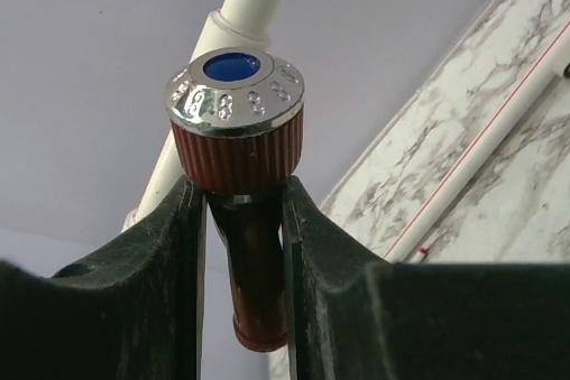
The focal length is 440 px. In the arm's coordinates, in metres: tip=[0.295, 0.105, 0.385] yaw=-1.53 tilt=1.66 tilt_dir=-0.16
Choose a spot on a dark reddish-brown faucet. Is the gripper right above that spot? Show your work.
Dark reddish-brown faucet: at (235, 102)
Spot straight below the gripper: right of the picture
Offset right in the picture ≈ 0.041 m, after correcting for the viewing angle (in raw pixels, the point is left of the landing spot)
Offset up in the picture ≈ -0.015 m
Picture right, in the arm's axes = (cos(yaw), sin(yaw)) = (cos(-1.53), sin(-1.53)) = (0.041, -0.999)
Picture up, in the arm's axes = (-sin(yaw), cos(yaw)) = (0.999, 0.041)
Move = offset right * picture right + offset up * picture up = 0.041 * (0.041, -0.999) + (-0.015) * (0.999, 0.041) = (-0.013, -0.042) m
New position = tip + move = (0.295, 0.105) + (-0.013, -0.042) = (0.282, 0.063) m
Distance to move = sqrt((-0.013)^2 + (-0.042)^2) = 0.044 m
Lined up (within 0.02 m)? 0.044 >= 0.02, so no
